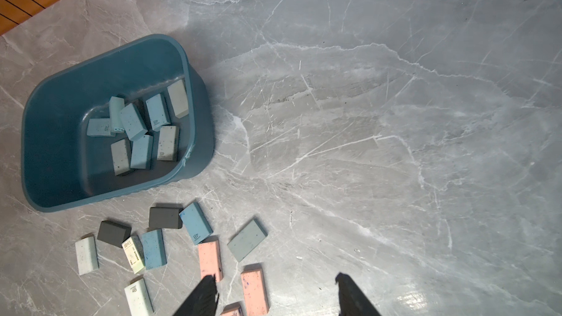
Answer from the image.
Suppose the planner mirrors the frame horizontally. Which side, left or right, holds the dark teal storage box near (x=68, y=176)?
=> Right
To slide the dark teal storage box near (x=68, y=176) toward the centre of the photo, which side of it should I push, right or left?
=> Left
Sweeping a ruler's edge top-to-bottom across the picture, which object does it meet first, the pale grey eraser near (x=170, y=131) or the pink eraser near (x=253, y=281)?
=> The pale grey eraser
